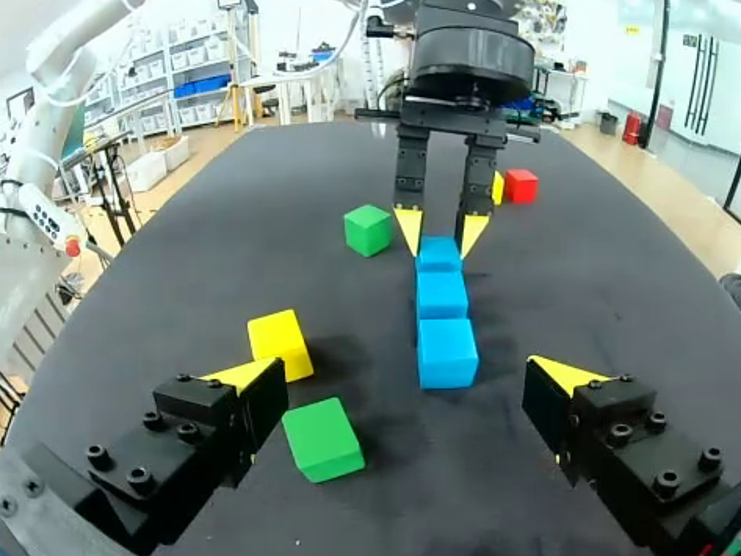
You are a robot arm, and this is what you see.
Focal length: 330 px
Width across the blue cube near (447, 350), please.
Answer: roughly 0.031 m
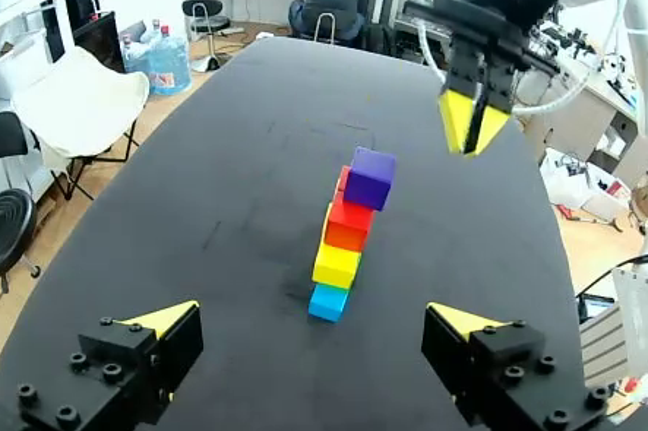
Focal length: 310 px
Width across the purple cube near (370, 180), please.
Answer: roughly 0.030 m
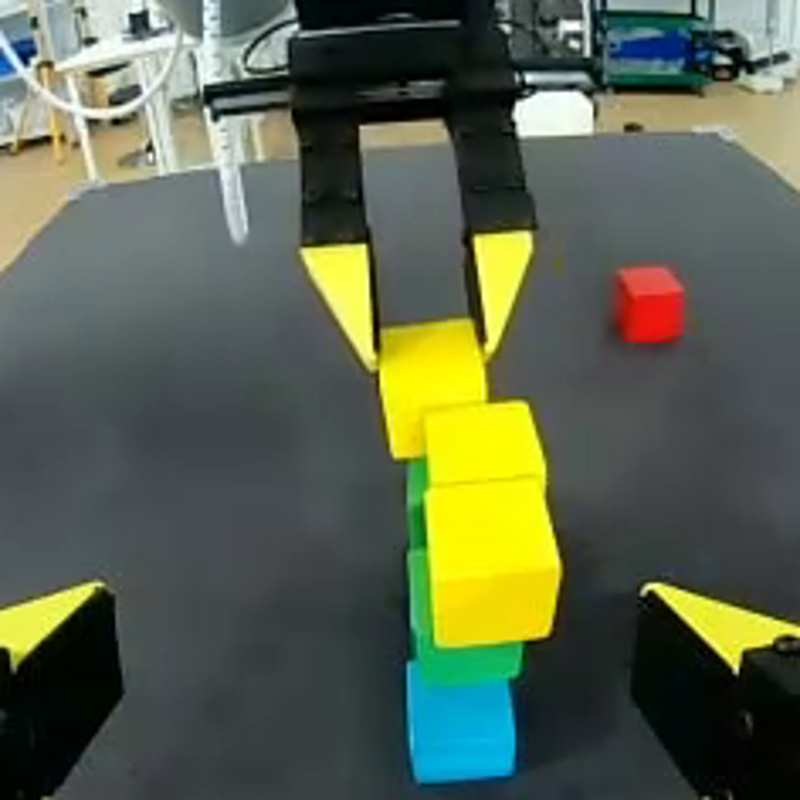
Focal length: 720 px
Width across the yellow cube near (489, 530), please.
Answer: roughly 0.029 m
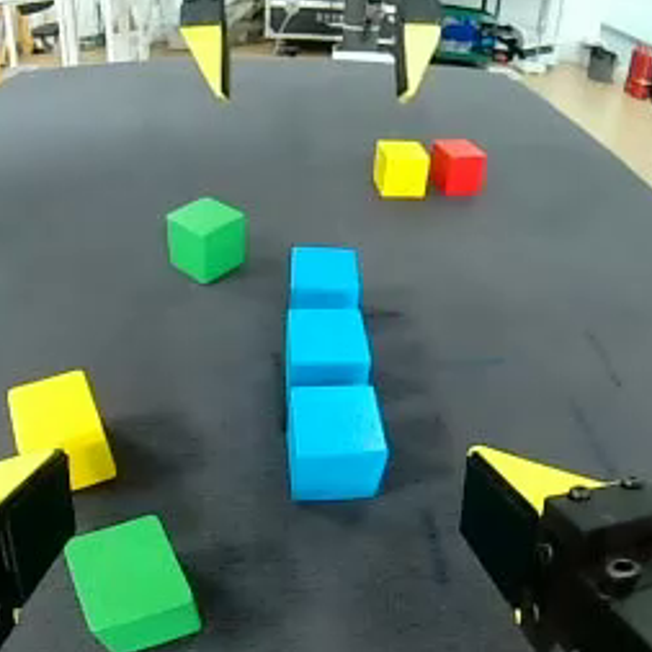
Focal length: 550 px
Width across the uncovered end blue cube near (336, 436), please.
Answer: roughly 0.031 m
